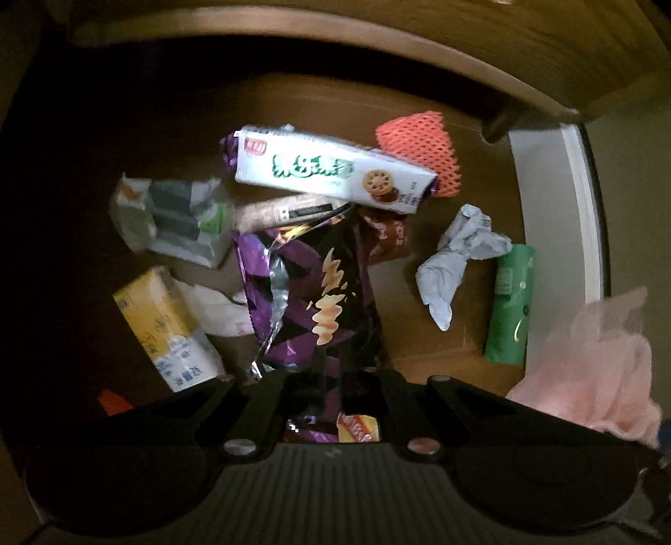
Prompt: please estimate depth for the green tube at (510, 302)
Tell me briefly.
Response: Somewhere near 31.1 cm.

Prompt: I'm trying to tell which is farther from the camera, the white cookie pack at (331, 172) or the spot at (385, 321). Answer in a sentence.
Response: The spot at (385, 321) is further away.

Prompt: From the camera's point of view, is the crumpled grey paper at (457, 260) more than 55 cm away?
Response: No

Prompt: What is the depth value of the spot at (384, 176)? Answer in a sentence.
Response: It's about 22.3 cm away.

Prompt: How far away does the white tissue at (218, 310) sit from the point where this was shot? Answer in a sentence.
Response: It's about 26.6 cm away.

